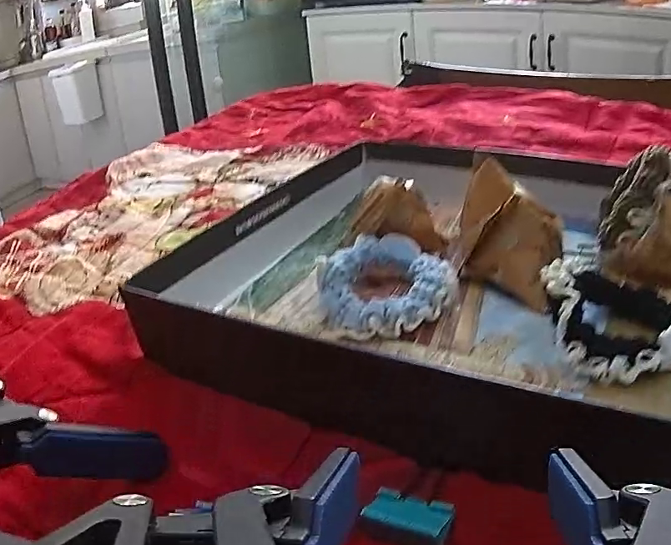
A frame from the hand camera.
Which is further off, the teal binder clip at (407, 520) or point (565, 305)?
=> Point (565, 305).
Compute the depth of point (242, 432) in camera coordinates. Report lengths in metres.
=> 0.239 m.
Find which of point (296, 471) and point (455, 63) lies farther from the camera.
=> Point (455, 63).
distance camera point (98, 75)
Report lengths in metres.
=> 2.797 m.
